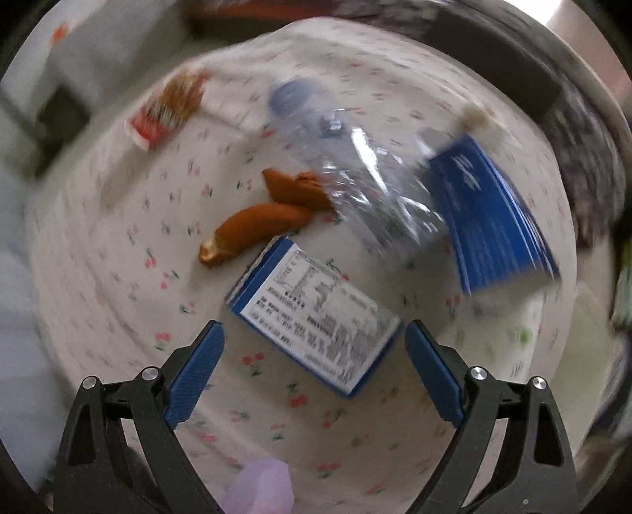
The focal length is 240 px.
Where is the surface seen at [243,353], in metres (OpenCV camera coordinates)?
(-0.048, 0.062, 0.147)

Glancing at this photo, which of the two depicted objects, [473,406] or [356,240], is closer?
[473,406]

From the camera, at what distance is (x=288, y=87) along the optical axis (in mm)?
152

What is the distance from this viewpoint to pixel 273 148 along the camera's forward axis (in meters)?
0.189

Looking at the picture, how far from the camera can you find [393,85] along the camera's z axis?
20.8 centimetres

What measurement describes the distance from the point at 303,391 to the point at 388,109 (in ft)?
0.833

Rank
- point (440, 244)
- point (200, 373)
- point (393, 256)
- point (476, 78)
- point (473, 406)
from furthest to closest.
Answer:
point (476, 78) > point (440, 244) > point (393, 256) > point (200, 373) > point (473, 406)

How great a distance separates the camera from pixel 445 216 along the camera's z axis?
0.120 metres

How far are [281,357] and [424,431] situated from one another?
11.9cm

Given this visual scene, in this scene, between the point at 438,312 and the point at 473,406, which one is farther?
the point at 438,312

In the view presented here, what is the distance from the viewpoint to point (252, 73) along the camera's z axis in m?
0.215

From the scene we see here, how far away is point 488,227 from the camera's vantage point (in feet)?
0.316

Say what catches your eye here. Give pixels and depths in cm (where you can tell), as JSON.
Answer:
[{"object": "small paper wad", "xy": [476, 117], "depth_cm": 16.7}, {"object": "crushed clear bottle", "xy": [356, 174]}, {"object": "blue box", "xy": [490, 214], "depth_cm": 9.7}, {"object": "red snack wrapper", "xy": [166, 111], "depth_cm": 16.5}, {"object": "cherry-print cloth", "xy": [119, 277], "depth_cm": 16.0}]

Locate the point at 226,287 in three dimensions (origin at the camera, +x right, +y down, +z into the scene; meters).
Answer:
(-0.062, 0.019, 0.159)

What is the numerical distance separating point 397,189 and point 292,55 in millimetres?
259

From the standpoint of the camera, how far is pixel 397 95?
0.206 meters

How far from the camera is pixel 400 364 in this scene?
0.145m

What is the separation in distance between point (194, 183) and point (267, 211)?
8.2 centimetres
